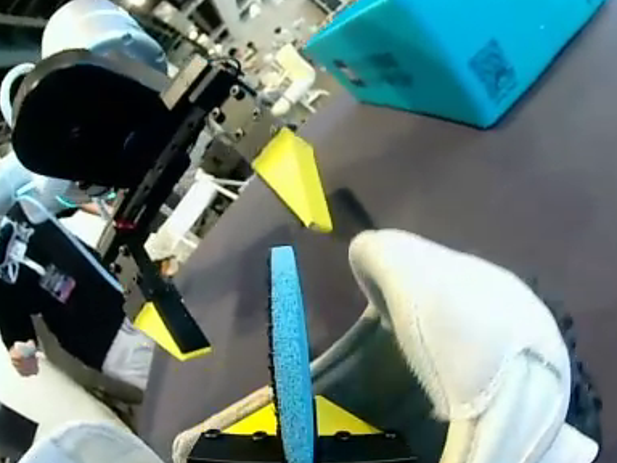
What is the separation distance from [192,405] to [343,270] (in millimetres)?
256

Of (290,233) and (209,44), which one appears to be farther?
(209,44)

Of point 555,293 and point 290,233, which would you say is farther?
point 290,233

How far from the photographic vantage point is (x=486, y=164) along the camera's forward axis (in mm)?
239

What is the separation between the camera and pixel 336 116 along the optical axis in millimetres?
631

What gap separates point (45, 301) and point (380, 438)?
4.171 feet

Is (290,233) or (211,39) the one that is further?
(211,39)

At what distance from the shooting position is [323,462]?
0.214 ft

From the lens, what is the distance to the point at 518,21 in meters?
0.216

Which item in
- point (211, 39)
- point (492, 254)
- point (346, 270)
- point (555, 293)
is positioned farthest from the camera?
point (211, 39)

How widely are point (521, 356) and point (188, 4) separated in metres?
7.735

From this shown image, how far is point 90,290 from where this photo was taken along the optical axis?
1.017m

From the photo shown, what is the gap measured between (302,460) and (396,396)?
0.056 metres

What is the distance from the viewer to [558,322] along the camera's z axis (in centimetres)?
12.9

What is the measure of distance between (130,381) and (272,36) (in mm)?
6599

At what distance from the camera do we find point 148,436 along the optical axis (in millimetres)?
403

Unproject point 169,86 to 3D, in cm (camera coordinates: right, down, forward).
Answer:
(-7.1, -7.7, 15.4)

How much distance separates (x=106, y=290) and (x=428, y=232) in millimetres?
1170

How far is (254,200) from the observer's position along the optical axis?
69.5 centimetres

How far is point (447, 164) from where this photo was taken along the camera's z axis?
27.8cm

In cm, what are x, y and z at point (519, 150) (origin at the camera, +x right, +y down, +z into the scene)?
(16.0, -6.7, 21.8)

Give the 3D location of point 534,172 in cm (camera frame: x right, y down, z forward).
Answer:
(15.6, -4.6, 19.5)

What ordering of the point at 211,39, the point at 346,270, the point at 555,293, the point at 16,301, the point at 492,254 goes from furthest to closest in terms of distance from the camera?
the point at 211,39 > the point at 16,301 > the point at 346,270 > the point at 492,254 > the point at 555,293
